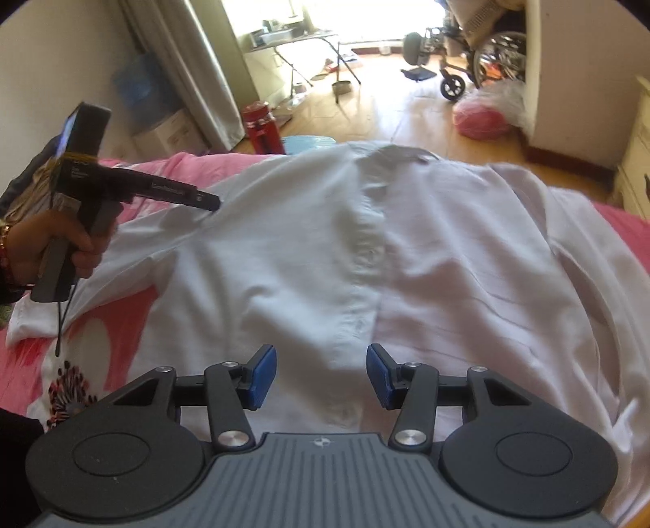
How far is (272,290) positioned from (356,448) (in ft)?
0.64

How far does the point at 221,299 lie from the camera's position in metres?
0.25

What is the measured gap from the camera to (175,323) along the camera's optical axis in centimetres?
25.0

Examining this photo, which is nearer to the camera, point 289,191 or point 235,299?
point 235,299

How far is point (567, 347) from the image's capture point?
0.460 ft

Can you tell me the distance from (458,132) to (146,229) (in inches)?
52.26

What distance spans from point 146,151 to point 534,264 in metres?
1.78

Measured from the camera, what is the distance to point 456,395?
84 mm

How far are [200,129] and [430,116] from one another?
1237 millimetres

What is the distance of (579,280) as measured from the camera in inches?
6.21

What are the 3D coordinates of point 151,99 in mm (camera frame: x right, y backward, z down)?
(-858, -1145, -893)

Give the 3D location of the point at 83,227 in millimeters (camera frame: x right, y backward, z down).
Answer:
(-218, -210, -46)

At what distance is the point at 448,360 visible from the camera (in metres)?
0.17

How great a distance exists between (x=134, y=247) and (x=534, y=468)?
1.317ft

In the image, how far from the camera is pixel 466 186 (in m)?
0.27

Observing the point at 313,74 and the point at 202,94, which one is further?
the point at 313,74

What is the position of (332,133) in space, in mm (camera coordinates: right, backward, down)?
(43, -1385, -713)

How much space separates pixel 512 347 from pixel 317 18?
1924mm

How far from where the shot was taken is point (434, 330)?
0.626 ft

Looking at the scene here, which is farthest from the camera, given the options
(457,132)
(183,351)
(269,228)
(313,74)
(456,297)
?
(313,74)

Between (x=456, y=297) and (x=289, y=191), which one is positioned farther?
(x=289, y=191)

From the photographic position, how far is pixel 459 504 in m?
0.04

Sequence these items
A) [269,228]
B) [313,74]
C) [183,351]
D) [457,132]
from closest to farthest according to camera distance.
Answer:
1. [183,351]
2. [269,228]
3. [457,132]
4. [313,74]
